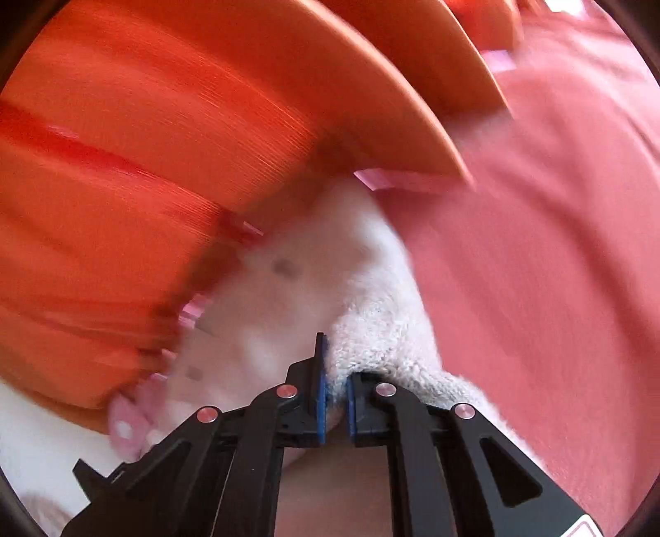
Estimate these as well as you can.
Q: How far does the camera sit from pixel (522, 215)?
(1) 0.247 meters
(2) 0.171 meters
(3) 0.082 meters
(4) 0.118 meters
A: (4) 0.118 meters
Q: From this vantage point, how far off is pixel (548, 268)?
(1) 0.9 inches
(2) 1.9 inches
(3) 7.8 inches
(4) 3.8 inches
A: (4) 3.8 inches
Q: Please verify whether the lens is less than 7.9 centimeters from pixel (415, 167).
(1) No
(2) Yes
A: (1) No
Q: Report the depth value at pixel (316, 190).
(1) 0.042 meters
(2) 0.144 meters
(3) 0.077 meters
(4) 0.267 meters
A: (4) 0.267 meters
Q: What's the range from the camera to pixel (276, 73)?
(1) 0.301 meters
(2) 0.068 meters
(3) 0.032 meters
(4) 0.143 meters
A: (4) 0.143 meters
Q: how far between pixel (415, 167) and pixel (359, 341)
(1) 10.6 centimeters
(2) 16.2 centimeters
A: (2) 16.2 centimeters
